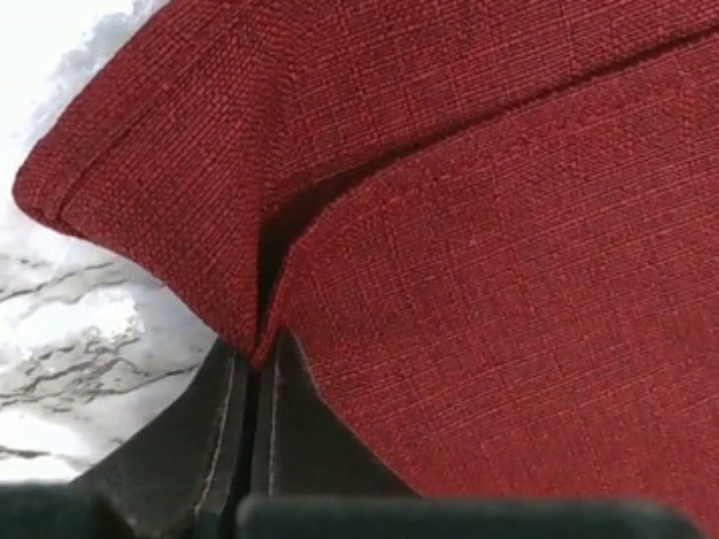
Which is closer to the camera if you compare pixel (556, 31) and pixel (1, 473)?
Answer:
Pixel (556, 31).
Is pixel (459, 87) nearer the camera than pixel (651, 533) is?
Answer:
No.
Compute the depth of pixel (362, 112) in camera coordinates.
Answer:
134mm.
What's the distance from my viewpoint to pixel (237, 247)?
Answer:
133mm.
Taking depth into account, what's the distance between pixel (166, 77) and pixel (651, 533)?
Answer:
106mm.
